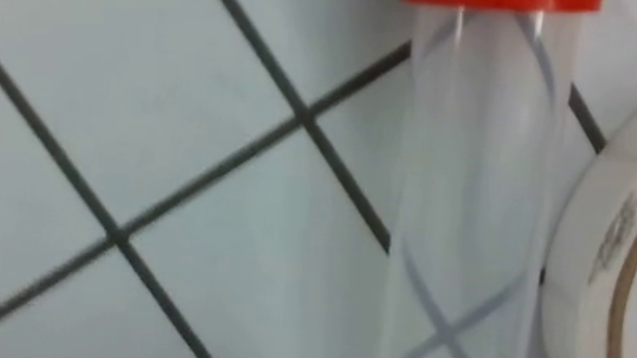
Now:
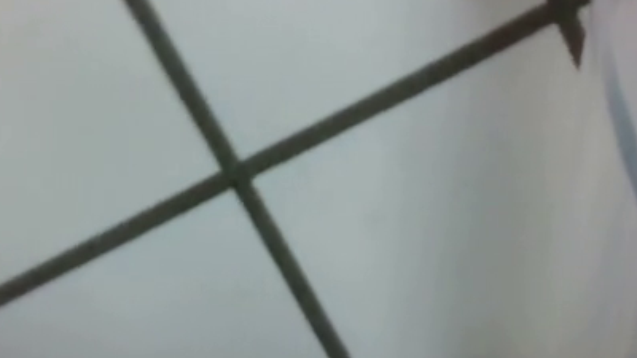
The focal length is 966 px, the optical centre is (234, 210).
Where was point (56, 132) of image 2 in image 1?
[1, 219]
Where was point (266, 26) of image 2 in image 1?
[126, 141]
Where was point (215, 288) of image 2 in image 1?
[114, 312]
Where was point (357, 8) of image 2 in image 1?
[180, 126]
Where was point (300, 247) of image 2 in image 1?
[165, 280]
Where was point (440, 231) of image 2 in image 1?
[254, 262]
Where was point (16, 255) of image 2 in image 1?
out of view
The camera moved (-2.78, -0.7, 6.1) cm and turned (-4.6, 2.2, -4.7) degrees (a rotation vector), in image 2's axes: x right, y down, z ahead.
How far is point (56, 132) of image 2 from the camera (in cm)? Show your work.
In image 1: (1, 219)
Lens distortion: small
Corrected for the turn = (1, 219) rotated by (4.6, -2.2, 4.7) degrees = (-36, 120)
Shift in x = -36 - 56 = -92 px
Pixels from centre = -36 - 234 = -270 px
Depth = (focal length * move right - pixels from centre * move ahead) / shift = (966 * (-2.78) - (-270) * 6.1) / (-92) = (-2685.48 - (-1647)) / (-92) = -1038.48 / (-92) = 11.3 cm
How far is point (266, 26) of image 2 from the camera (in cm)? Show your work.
In image 1: (126, 141)
Lens distortion: small
Corrected for the turn = (126, 141) rotated by (4.6, -2.2, 4.7) degrees = (96, 52)
Shift in x = 96 - 266 = -170 px
Pixels from centre = 96 - 234 = -138 px
Depth = (focal length * move right - pixels from centre * move ahead) / shift = (966 * (-2.78) - (-138) * 6.1) / (-170) = (-2685.48 - (-841.8)) / (-170) = -1843.68 / (-170) = 10.8 cm
